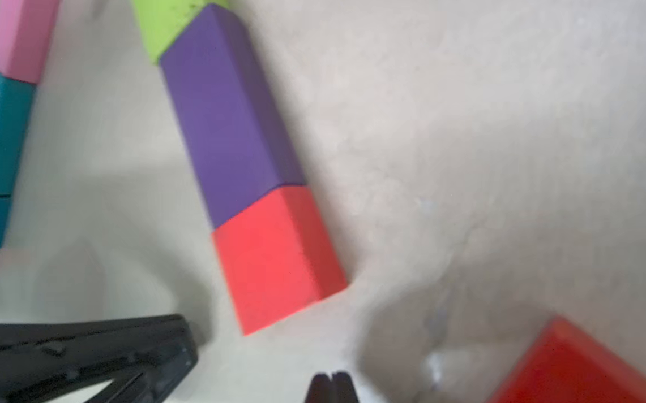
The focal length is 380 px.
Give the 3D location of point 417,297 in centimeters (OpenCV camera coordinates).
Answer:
(2.3, 2.2, 9.4)

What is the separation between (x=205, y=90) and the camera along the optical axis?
11.1 cm

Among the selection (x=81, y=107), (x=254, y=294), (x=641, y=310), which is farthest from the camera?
(x=81, y=107)

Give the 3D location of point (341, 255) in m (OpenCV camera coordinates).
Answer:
(0.005, 0.014, 0.105)

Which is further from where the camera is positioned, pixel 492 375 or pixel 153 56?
pixel 153 56

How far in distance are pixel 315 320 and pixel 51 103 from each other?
172 mm

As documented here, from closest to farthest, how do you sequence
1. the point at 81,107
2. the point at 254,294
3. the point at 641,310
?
the point at 641,310 < the point at 254,294 < the point at 81,107

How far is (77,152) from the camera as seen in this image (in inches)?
6.94

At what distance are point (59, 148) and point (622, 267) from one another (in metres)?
0.219

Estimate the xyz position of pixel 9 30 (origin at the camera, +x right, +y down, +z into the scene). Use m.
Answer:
(-0.151, -0.078, 0.184)

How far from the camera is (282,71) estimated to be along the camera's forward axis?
0.377 feet

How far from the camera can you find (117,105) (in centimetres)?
16.0

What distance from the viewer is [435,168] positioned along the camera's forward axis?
9.1 cm

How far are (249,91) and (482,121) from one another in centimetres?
6.2

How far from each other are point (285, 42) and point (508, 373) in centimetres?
10.0

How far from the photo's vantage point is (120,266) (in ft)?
0.520

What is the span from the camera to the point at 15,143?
0.204 metres

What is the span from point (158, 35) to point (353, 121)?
0.070m

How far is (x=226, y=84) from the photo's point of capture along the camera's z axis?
4.21 inches

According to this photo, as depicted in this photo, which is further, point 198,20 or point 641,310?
point 198,20

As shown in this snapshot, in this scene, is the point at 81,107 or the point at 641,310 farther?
the point at 81,107

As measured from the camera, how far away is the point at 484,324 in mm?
85

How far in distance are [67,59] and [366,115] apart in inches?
6.38
